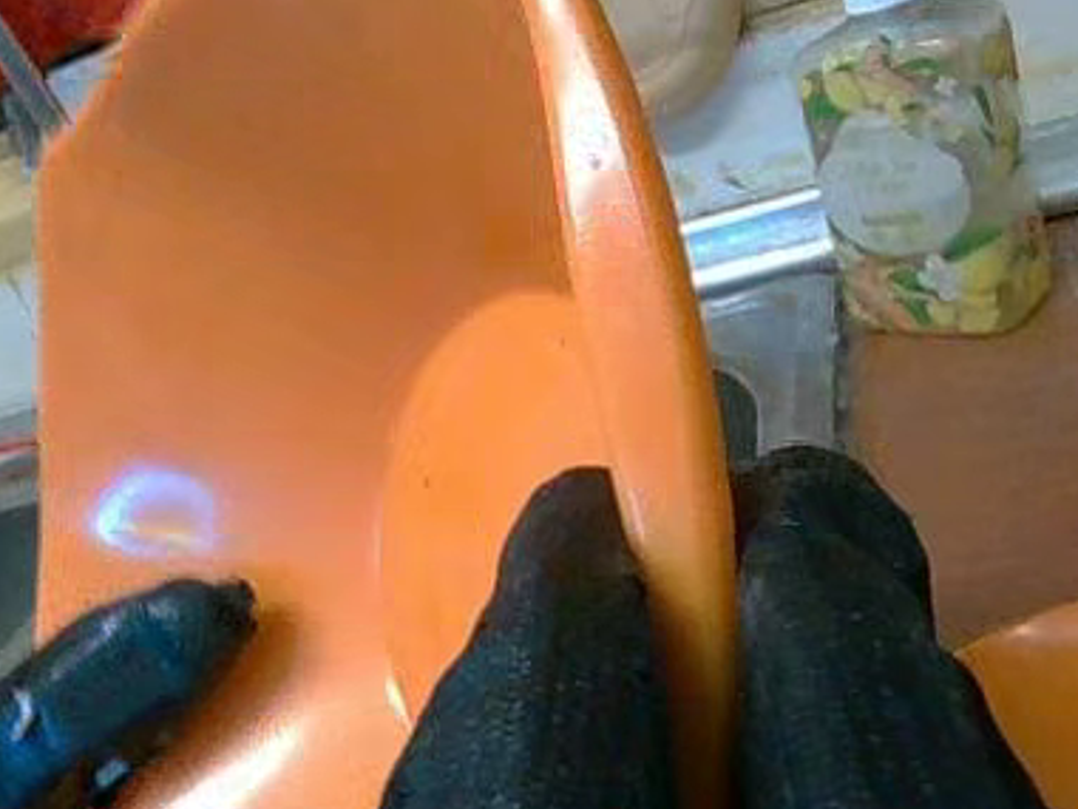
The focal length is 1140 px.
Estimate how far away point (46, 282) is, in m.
0.23
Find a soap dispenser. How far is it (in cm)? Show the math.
Pixel: (917, 185)
Edges: (804, 114), (1017, 79)
Size in the image = √((1017 - 804)² + (114 - 79)²) = 216 px
Real size ≈ 8.0 cm
Distance from the camera = focal length × real size / size in the image = 1140 × 8.0 / 216 = 42.2 cm
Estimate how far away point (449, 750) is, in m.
0.06
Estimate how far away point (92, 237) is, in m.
0.23
